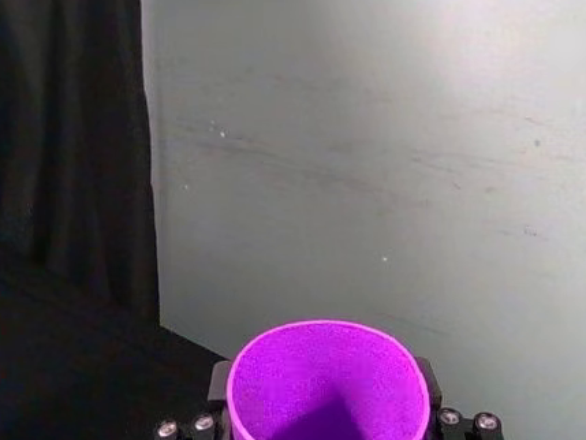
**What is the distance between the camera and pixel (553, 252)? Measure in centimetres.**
About 68.3 centimetres.

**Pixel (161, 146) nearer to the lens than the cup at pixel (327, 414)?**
no

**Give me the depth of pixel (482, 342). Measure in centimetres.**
Approximately 77.0 centimetres.

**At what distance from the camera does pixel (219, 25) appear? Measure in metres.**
I'd estimate 0.875 metres.

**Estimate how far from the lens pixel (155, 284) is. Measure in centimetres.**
108.9 centimetres.

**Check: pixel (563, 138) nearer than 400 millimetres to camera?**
no

